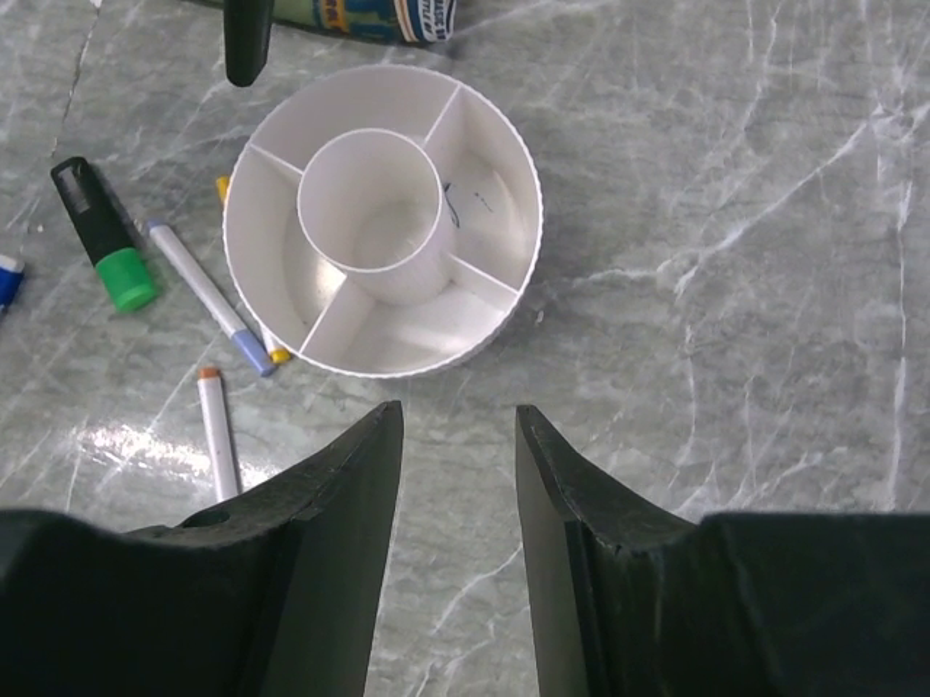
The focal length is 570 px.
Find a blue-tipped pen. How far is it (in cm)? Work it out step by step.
Location: (205, 298)
Edge pixels: (152, 222), (269, 372)
Span in the image = √((269 − 152)² + (372 − 222)²) = 190 px
True span ≈ 12.1 cm
Distance = focal length × true span ÷ span in the image = 570 × 12.1 ÷ 190 = 36.3 cm
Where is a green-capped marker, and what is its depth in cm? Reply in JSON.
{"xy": [103, 240], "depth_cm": 35.0}
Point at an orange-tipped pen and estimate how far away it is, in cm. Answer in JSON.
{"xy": [218, 429], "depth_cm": 34.7}
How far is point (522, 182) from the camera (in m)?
0.29
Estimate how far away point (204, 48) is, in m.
0.38
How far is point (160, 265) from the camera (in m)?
0.36
